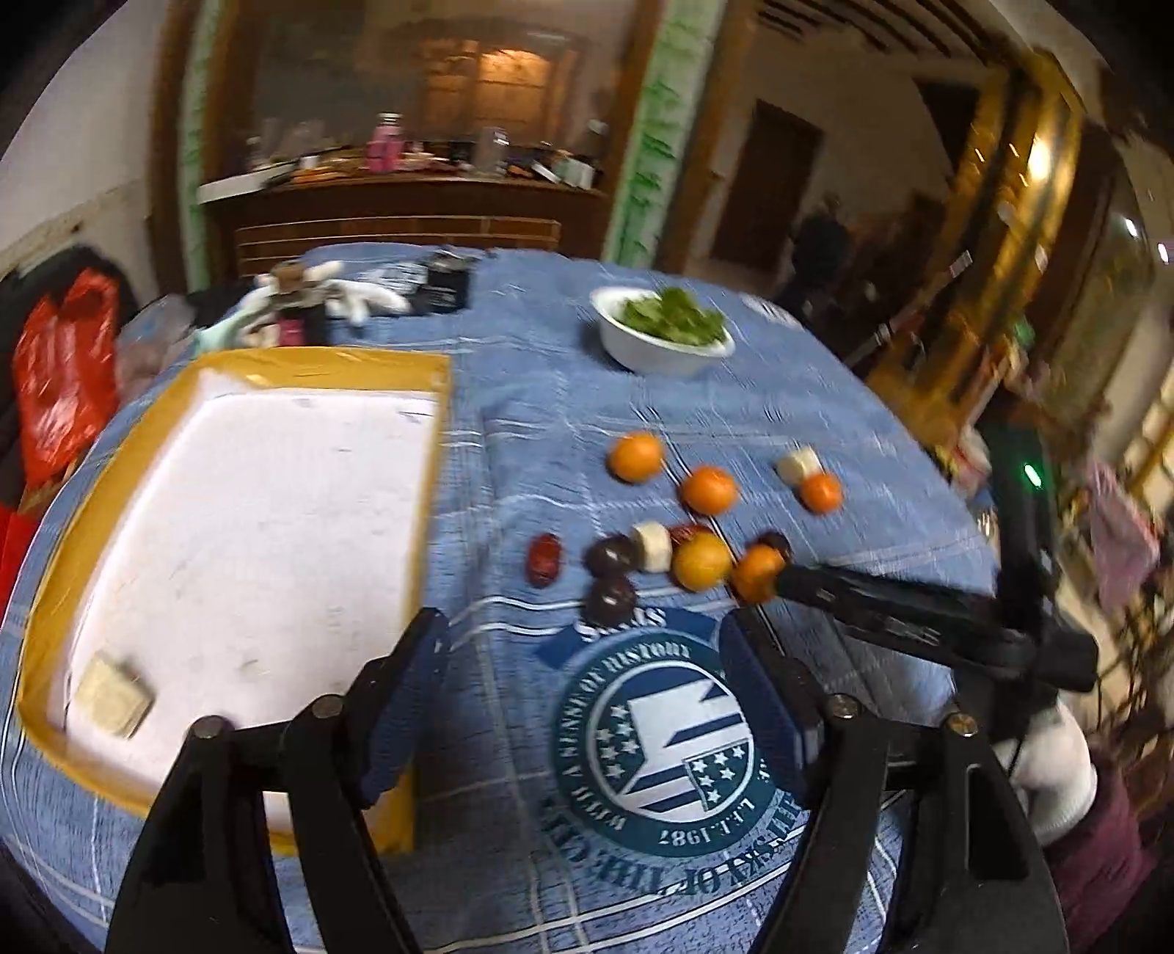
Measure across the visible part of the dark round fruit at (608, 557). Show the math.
True span ≈ 3.0 cm
Opposite edges: (585, 565), (637, 548)
Apparent span = √((637 − 585)² + (565 − 548)²) = 55 px
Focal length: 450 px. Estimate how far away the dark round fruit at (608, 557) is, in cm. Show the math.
Distance = focal length × true span ÷ apparent span = 450 × 3.0 ÷ 55 = 24.5 cm
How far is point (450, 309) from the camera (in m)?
0.449
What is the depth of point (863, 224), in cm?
243.1
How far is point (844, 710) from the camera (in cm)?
6.9
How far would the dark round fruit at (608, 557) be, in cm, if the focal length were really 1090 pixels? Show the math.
Distance = focal length × true span ÷ apparent span = 1090 × 3.0 ÷ 55 = 59.5 cm
